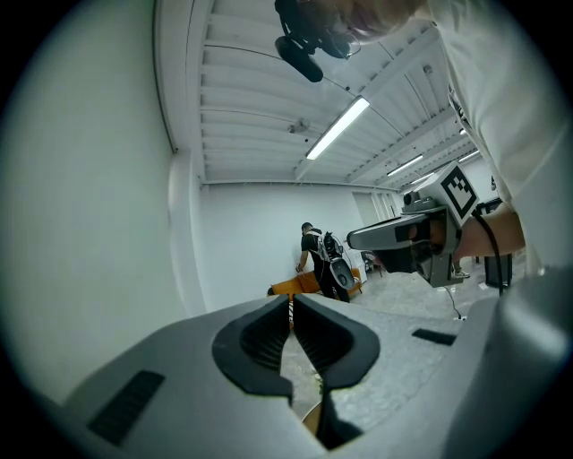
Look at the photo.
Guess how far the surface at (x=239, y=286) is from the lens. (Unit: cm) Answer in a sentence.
From the lens, the surface at (x=239, y=286) is about 215.5 cm away.
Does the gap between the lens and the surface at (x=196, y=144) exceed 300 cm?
No
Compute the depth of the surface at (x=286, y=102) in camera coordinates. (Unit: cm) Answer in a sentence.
From the viewpoint of this photo, the surface at (x=286, y=102) is 129.2 cm away.
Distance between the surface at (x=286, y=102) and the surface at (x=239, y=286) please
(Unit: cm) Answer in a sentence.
The surface at (x=239, y=286) lies at a distance from the surface at (x=286, y=102) of about 279.8 cm.
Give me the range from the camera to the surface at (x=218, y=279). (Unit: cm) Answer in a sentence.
The z-distance from the camera to the surface at (x=218, y=279) is 204.4 cm.
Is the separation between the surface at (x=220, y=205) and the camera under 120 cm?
No
